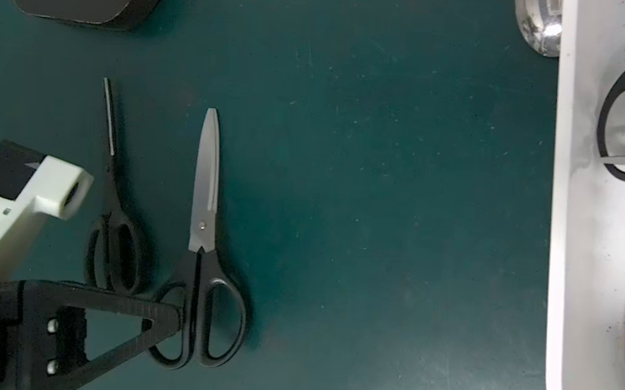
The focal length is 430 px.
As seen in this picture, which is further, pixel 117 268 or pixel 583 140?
pixel 117 268

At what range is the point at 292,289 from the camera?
0.30 m

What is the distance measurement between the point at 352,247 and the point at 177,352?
0.17m

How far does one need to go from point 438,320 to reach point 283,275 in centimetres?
11.4

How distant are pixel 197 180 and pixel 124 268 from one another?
0.333 ft

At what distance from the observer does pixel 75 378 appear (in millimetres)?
278

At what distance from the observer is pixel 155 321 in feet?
0.98

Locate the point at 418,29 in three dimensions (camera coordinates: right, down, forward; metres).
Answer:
(0.065, -0.094, 0.252)

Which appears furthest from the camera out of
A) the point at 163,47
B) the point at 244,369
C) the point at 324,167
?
the point at 163,47

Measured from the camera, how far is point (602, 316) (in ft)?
0.60

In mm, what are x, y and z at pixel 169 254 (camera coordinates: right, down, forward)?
(-106, 43, 378)

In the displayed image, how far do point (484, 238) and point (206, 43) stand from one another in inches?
10.16

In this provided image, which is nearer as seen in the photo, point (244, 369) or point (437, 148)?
point (437, 148)

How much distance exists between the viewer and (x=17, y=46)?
533 millimetres

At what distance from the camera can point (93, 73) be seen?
45.1 cm

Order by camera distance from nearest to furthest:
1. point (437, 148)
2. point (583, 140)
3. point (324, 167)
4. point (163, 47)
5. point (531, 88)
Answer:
1. point (583, 140)
2. point (531, 88)
3. point (437, 148)
4. point (324, 167)
5. point (163, 47)

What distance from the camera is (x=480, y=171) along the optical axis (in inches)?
8.87

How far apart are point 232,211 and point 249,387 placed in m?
0.12

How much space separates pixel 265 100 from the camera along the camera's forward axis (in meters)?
0.32

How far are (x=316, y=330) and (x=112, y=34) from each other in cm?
31.5

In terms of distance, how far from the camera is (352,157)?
277mm

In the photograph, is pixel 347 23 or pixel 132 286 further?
pixel 132 286

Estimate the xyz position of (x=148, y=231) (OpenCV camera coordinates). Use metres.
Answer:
(-0.126, 0.027, 0.394)
